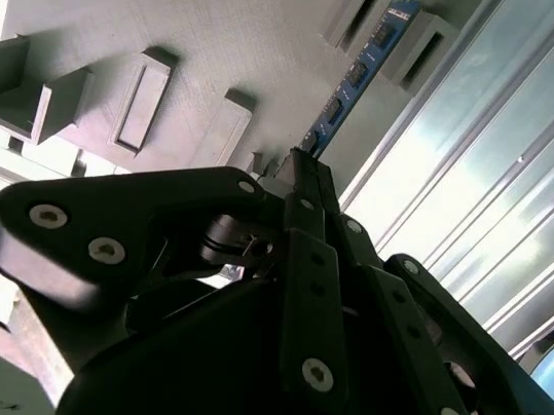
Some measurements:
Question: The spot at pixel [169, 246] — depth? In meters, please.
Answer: 0.10 meters

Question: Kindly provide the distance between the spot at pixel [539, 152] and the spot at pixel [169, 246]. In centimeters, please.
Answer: 24 centimeters

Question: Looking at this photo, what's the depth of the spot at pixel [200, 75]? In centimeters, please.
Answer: 22 centimeters

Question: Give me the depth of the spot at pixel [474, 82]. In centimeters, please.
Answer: 22 centimeters

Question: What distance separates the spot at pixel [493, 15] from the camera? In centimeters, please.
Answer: 21 centimeters

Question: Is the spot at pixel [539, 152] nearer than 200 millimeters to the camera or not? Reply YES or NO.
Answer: NO

